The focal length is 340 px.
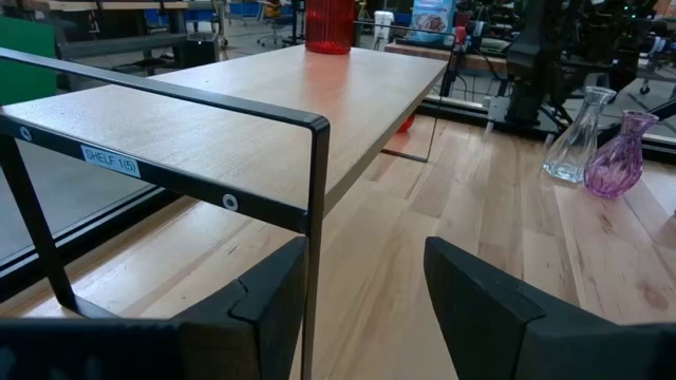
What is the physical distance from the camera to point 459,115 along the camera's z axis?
69.7cm

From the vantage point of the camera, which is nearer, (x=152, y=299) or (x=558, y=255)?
(x=152, y=299)

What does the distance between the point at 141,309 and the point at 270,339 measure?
9.21 inches

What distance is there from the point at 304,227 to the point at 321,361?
14.2 cm

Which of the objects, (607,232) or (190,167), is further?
(607,232)

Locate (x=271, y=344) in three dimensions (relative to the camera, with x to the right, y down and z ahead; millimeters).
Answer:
(-13, 29, 66)

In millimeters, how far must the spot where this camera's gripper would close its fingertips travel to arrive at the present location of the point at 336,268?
199

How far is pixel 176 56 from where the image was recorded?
340.3cm

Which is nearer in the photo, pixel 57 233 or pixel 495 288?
pixel 495 288

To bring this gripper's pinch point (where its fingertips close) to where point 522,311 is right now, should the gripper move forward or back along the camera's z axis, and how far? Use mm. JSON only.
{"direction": "back", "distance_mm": 47}

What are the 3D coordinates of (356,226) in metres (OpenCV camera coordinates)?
(0.017, 0.035, 0.358)

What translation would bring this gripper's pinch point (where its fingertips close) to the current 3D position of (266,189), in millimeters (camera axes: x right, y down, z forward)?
(-38, -20, 18)

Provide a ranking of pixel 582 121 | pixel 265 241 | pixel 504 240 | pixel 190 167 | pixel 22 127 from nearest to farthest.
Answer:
pixel 190 167 < pixel 22 127 < pixel 265 241 < pixel 504 240 < pixel 582 121

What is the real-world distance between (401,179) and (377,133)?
26.0 cm

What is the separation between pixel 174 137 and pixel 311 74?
0.182 meters

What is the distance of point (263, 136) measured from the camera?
16.9 centimetres

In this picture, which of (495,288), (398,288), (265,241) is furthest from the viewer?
(265,241)

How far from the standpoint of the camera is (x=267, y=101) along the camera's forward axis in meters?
0.234

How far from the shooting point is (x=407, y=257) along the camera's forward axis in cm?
32.2

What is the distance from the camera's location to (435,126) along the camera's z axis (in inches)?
25.78

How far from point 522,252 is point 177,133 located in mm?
327

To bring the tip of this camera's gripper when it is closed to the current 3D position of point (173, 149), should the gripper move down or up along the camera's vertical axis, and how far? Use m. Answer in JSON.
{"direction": "up", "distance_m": 0.038}

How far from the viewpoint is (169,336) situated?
0.034m

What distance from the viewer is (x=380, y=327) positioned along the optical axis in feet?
0.826

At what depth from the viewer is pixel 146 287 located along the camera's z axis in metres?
0.267

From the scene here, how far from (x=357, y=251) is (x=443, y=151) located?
29.8 centimetres

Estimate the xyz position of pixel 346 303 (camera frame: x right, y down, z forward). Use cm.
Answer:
(0.5, 8.7, 26.9)
